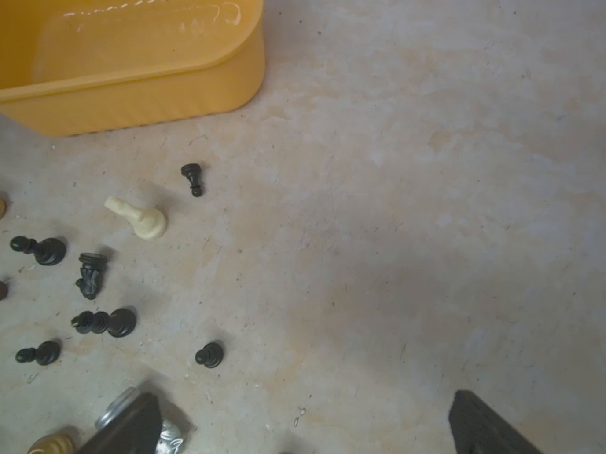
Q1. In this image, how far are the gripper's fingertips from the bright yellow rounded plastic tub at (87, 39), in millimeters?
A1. ~363 mm

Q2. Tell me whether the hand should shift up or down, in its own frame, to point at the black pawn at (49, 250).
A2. Down

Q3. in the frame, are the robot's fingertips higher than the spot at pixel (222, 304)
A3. No

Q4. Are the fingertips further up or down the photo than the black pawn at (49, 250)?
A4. Down

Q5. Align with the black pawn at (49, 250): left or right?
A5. Left

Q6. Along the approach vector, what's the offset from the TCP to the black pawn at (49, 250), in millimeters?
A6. ~132 mm

